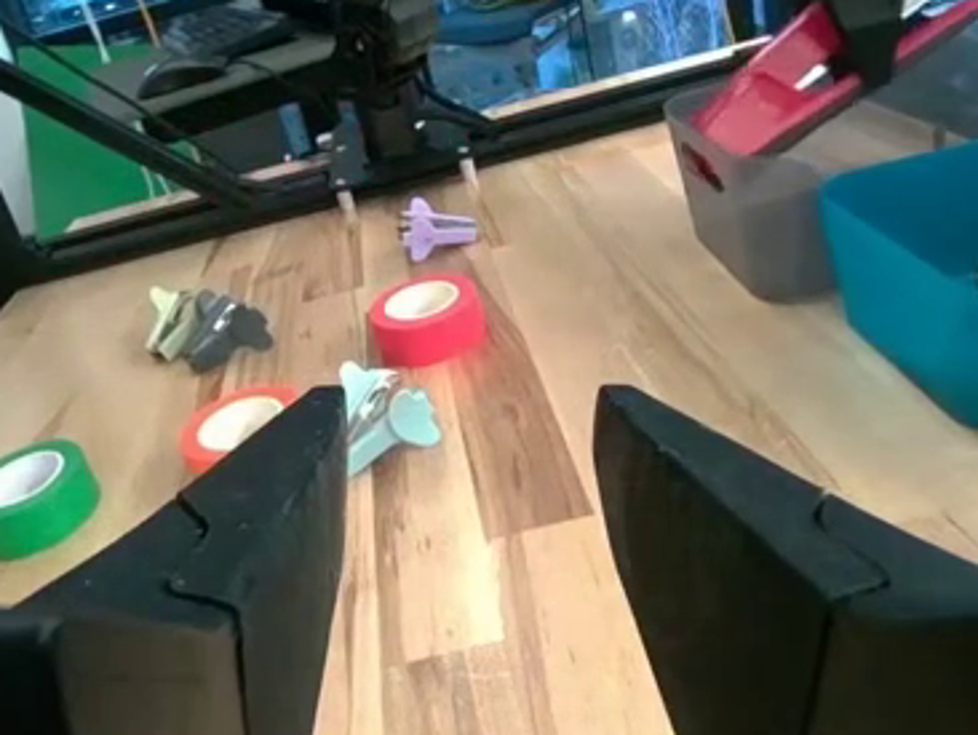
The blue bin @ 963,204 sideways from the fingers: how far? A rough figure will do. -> I'd say 25 centimetres right.
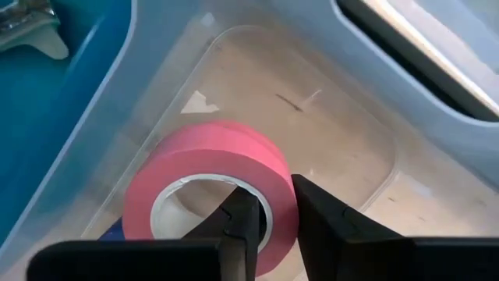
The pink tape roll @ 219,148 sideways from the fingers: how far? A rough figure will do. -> I'd say 2 centimetres left.
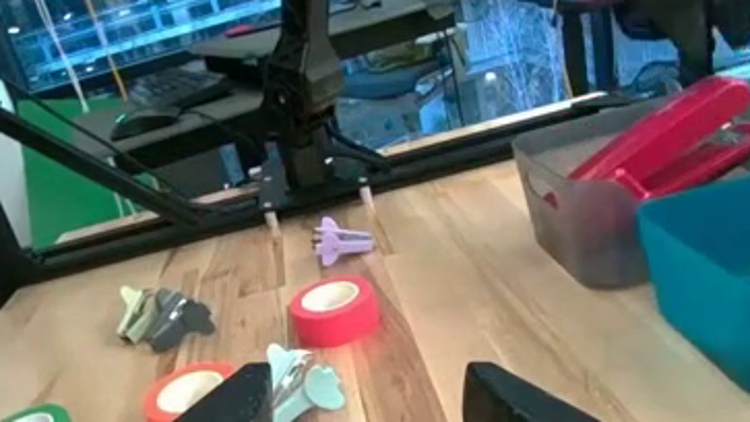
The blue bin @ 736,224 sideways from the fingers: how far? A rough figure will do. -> I'd say 24 centimetres right.
